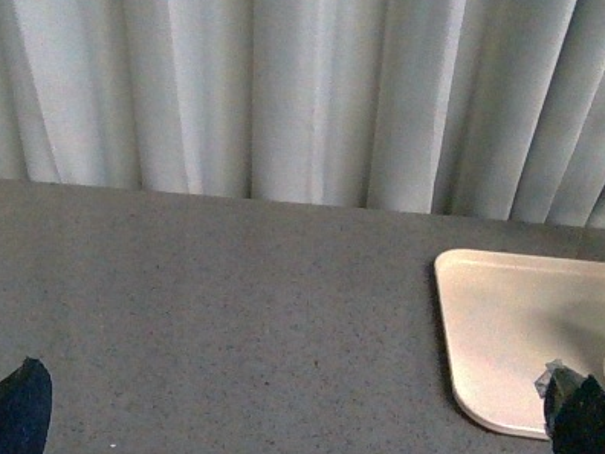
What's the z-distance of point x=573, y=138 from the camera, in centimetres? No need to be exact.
About 62 centimetres.
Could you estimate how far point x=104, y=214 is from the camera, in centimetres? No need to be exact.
About 65 centimetres.
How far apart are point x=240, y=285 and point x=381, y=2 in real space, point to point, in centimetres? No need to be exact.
About 30 centimetres.
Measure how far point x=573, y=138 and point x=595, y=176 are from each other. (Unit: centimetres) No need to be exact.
About 6 centimetres.
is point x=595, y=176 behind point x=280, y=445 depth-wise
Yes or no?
Yes.
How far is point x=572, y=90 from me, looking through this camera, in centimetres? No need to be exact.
About 60 centimetres.
